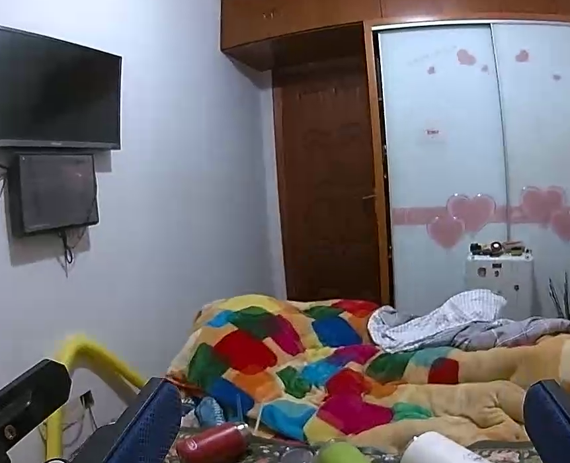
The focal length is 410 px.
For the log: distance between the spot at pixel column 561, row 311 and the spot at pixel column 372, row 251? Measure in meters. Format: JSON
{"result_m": 1.48}
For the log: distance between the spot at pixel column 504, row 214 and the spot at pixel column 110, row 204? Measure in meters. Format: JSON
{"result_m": 2.09}
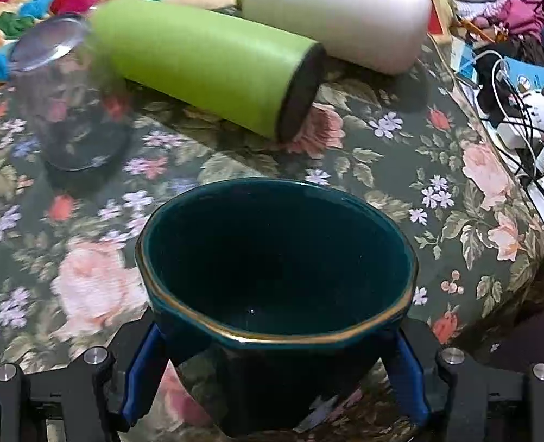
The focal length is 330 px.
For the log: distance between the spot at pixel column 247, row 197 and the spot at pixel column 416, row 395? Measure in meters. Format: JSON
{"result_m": 0.08}
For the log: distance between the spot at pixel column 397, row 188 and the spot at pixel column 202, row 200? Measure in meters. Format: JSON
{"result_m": 0.14}
